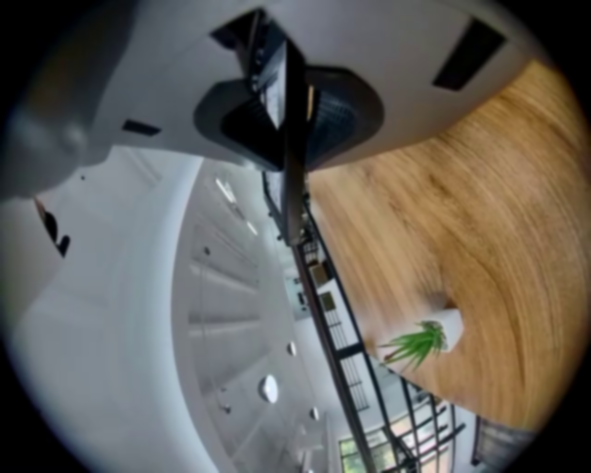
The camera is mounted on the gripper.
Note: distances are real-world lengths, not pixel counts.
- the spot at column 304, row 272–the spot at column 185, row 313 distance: 47.5in.
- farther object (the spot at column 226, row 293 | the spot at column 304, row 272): The spot at column 226, row 293.
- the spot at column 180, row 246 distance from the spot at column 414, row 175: 71.8in.
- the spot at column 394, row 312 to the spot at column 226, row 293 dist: 174.8in.
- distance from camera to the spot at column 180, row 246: 50.3in.
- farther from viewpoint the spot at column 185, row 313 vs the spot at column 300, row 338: The spot at column 300, row 338.
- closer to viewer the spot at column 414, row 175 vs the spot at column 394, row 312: The spot at column 414, row 175.
